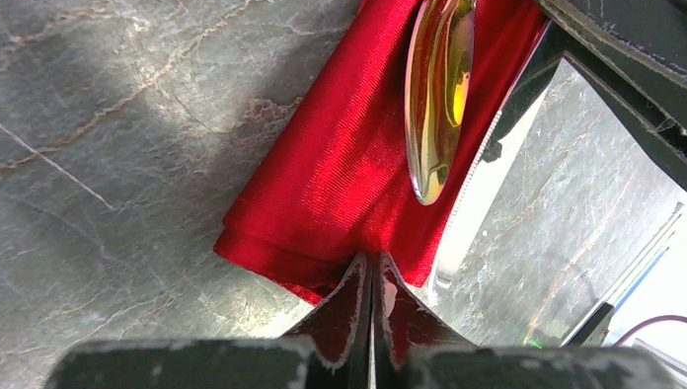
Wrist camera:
Estimate the distance that separates the spoon at (437, 89) and the spot at (390, 179).
[1] 3.3 centimetres
[2] 1.6 centimetres
[1]

Of the spot at (241, 104) and the spot at (16, 149), which is a longer way from the camera?
[1] the spot at (16, 149)
[2] the spot at (241, 104)
[2]

whether the spoon at (437, 89) is farther from the viewer than the spot at (572, 112)
[1] No
[2] Yes
[1]

What's the range from the camera to the spot at (180, 233)?
[1] 2.7 centimetres
[2] 5.5 centimetres
[3] 11.2 centimetres
[3]

Please report the distance between the lens and the spot at (65, 107).
[1] 8.8 centimetres
[2] 14.0 centimetres
[1]

How far does the spot at (390, 179) lie from the point of view of this shot?
[1] 13.7 centimetres
[2] 23.7 centimetres
[3] 41.1 centimetres
[4] 71.2 centimetres
[1]

